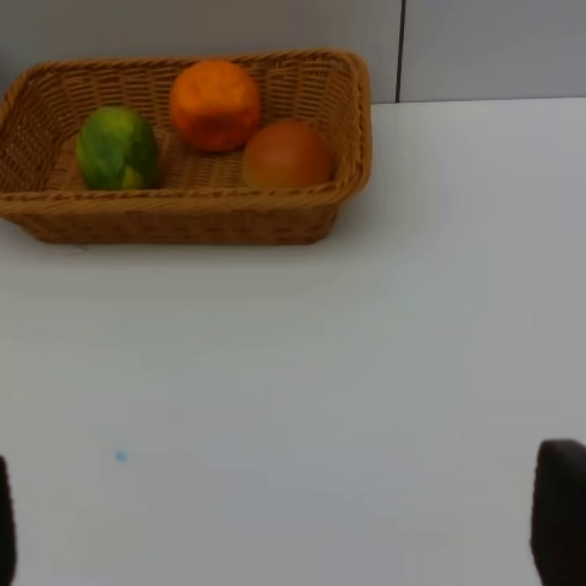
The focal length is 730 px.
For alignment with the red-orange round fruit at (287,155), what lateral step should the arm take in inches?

right 1.0

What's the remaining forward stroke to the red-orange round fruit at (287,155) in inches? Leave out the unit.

16.9

